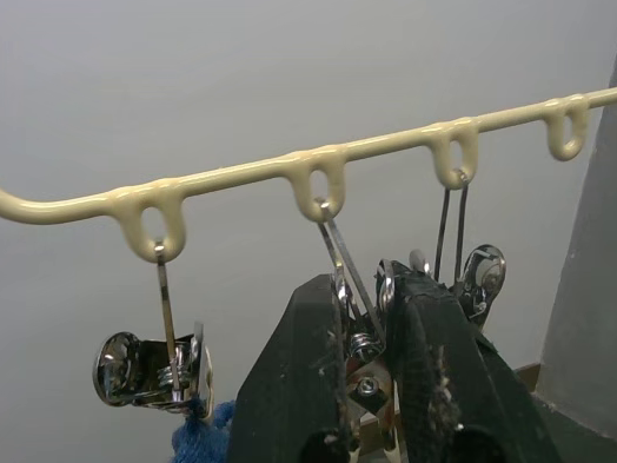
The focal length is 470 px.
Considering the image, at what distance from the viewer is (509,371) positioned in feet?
0.218

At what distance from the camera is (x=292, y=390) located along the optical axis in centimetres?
6.4

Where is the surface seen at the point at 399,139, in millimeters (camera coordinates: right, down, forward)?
(23, -23, 116)

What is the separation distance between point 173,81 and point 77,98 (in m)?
0.118

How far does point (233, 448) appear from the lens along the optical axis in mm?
60

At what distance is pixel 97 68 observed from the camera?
1.903ft

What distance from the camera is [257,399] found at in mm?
65

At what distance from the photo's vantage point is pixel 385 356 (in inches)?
3.64

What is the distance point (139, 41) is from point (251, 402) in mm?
615

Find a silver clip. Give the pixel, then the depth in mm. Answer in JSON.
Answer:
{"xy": [357, 372], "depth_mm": 95}

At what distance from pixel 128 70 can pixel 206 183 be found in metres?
0.568

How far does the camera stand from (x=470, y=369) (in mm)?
65

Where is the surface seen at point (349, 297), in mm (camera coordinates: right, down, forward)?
(9, 14, 98)

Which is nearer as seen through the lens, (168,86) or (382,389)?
(382,389)

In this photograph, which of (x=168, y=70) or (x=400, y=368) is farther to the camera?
(x=168, y=70)

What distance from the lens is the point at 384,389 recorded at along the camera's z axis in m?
0.095
